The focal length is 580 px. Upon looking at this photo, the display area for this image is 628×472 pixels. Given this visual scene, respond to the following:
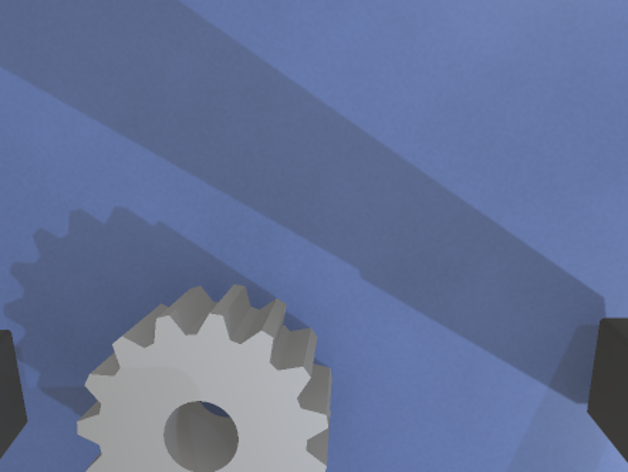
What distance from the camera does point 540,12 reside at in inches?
3.82

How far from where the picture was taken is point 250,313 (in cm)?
10.4

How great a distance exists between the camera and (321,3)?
99 mm

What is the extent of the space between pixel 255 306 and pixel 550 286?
5.3 centimetres

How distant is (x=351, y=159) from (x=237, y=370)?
0.134ft

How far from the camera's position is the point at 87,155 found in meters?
0.10

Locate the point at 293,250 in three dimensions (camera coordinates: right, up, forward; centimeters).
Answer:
(-0.4, -0.3, 10.5)

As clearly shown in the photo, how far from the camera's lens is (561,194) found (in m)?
0.10

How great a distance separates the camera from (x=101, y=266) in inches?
4.25

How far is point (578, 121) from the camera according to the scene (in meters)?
0.10

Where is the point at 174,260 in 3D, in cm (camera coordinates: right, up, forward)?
(-2.6, -0.5, 10.7)

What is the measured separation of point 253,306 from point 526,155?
55mm

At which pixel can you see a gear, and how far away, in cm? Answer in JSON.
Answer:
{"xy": [218, 376], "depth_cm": 8.9}

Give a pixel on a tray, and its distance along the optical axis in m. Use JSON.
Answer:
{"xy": [314, 185], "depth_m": 0.103}

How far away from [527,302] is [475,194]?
0.02 meters

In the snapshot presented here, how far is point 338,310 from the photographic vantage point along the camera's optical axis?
10.7 cm
